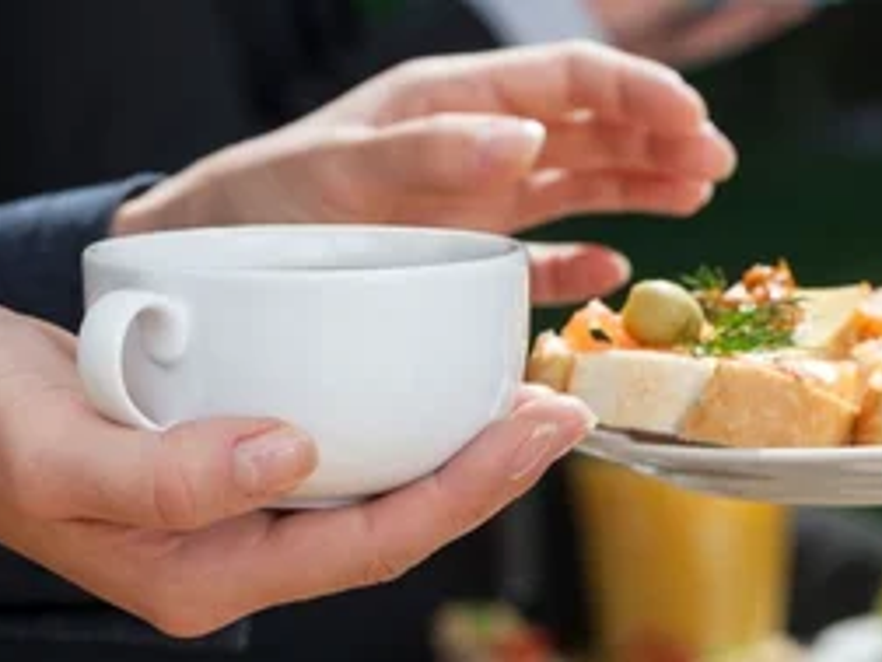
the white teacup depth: 88 cm
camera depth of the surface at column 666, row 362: 109 cm
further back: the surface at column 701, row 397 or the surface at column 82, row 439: the surface at column 701, row 397
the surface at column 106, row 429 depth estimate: 87 cm
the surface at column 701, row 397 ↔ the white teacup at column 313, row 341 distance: 22 cm
